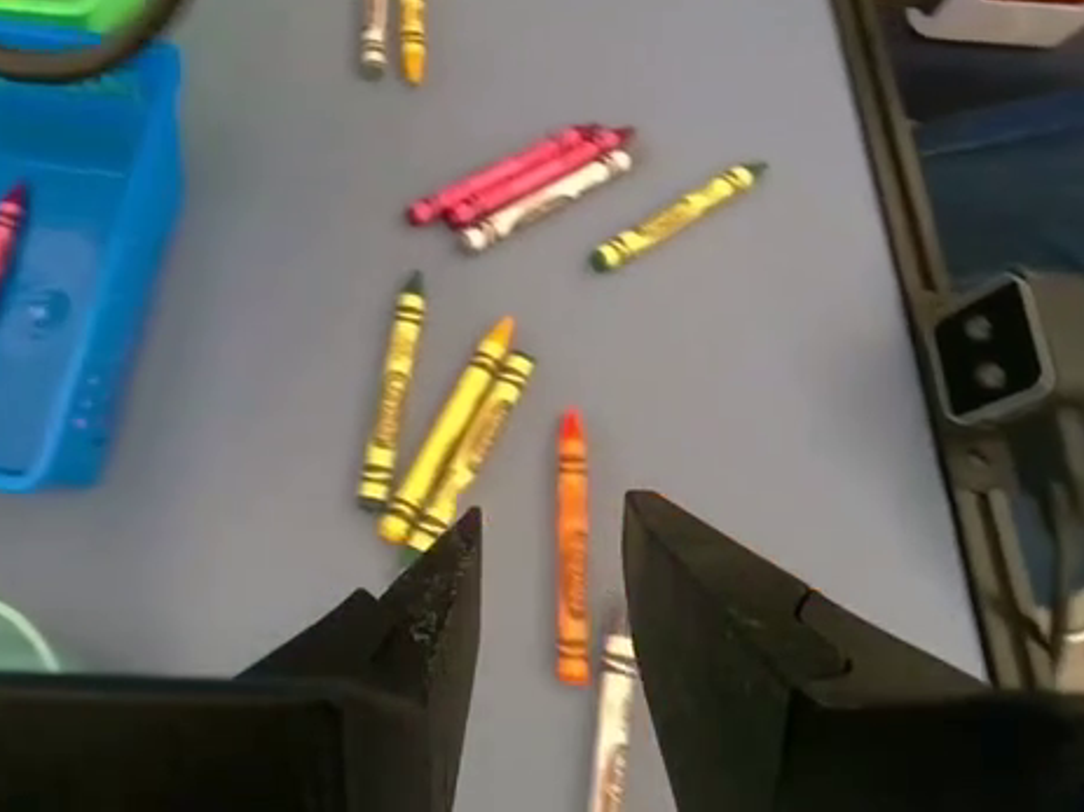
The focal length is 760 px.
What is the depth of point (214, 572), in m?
0.243
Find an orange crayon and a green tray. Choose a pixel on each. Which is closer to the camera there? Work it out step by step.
Orange crayon: pixel (574, 663), depth ≈ 23.8 cm
Green tray: pixel (111, 3), depth ≈ 28.0 cm
Depths: 23.8 < 28.0
Closer to the camera: orange crayon
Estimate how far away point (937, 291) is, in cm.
30.1
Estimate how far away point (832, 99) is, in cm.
33.6
